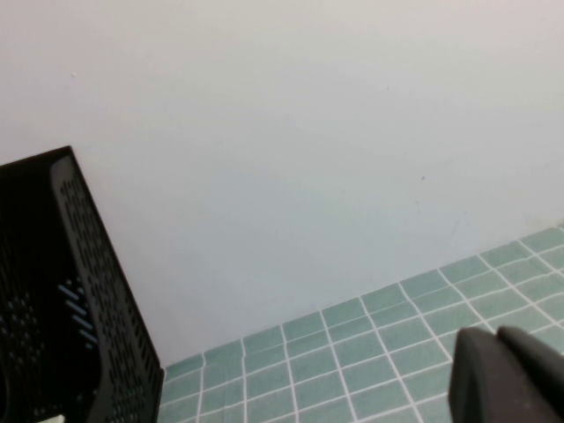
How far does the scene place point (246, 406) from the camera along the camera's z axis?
42.9 cm

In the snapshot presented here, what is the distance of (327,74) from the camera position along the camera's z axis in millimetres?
428

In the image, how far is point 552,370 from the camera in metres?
0.092

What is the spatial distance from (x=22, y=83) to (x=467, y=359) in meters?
0.400

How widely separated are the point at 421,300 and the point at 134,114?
0.968ft

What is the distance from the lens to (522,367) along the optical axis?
9.3 centimetres

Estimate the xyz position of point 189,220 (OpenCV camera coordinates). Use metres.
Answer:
(-0.075, 0.003, 0.462)

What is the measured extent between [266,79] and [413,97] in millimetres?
124

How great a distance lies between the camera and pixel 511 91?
454mm

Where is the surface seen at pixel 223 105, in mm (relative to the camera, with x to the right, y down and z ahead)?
(-41, -90, 427)

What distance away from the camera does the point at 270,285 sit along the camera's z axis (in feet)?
1.633

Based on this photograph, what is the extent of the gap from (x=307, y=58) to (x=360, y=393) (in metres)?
0.262

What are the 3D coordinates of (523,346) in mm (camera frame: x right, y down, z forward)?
(47, 24, 101)

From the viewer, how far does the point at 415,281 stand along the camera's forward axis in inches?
20.03

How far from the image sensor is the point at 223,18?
40.4 centimetres

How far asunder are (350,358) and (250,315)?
110mm

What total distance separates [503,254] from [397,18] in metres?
0.240

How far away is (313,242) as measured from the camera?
0.485 m
